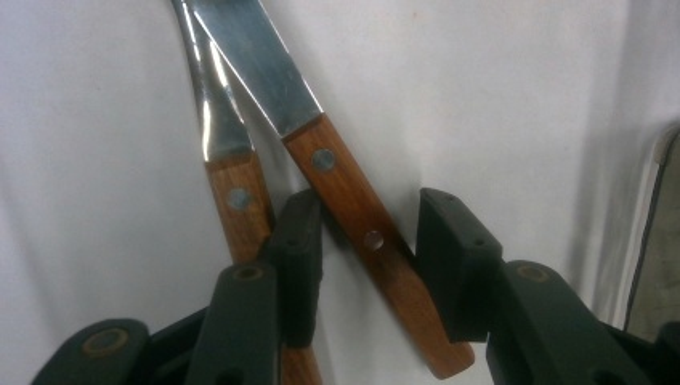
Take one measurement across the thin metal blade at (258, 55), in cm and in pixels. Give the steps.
Actual size ≈ 1.2 cm
Opposite edges: (234, 73), (280, 40)
Size in the image = sqrt((280 - 234)^2 + (73 - 40)^2) = 57 px
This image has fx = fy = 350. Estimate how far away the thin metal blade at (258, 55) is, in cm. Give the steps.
Distance from the camera = focal length * actual size / size in the image = 350 * 1.2 / 57 = 7.4 cm
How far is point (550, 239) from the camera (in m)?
0.120
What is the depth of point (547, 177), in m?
0.114
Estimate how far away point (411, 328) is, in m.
0.096
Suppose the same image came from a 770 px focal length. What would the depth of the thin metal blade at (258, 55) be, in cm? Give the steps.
Distance from the camera = focal length * actual size / size in the image = 770 * 1.2 / 57 = 16.2 cm
